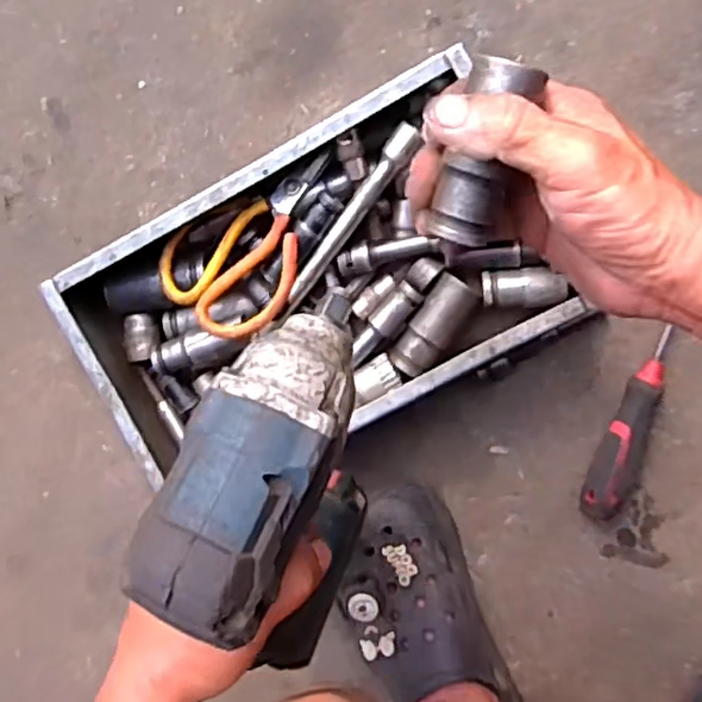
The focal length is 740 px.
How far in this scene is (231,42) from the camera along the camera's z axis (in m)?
0.557

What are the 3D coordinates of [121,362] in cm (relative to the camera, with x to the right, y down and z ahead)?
(-18.2, 0.7, 58.0)

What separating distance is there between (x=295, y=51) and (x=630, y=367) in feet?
1.160

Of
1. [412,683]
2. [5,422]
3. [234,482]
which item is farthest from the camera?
[5,422]

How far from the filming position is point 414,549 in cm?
56.1

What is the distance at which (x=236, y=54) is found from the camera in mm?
559

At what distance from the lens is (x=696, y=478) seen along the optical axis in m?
0.591

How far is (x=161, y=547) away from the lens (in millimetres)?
262

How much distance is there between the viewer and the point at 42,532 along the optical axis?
64.0 cm

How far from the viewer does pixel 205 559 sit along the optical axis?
0.259 meters

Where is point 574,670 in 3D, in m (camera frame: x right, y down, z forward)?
(0.175, 0.249, 0.620)

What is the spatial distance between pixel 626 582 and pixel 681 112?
0.364 m

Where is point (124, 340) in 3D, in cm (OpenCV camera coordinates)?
(-18.1, -1.0, 58.3)

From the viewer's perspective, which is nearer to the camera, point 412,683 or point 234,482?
point 234,482

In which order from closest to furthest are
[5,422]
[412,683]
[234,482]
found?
[234,482]
[412,683]
[5,422]

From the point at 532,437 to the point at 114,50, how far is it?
45.5 cm

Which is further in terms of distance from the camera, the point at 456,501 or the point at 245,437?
the point at 456,501

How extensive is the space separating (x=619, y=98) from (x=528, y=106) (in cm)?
32.0

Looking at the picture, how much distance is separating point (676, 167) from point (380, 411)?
28.9 centimetres

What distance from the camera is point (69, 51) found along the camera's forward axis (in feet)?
1.873

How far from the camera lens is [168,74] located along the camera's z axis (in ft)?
1.857

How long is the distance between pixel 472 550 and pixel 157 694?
0.337 m

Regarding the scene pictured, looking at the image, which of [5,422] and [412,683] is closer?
[412,683]
